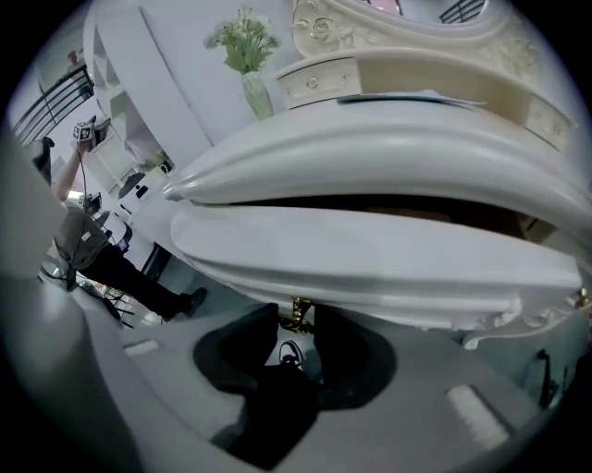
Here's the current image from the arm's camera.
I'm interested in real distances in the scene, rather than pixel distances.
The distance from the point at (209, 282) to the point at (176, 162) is 97.9 centimeters.
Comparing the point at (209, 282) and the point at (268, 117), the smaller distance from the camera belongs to the point at (268, 117).
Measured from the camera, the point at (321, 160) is 5.7 centimeters away.
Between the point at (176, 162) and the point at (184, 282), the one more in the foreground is the point at (176, 162).
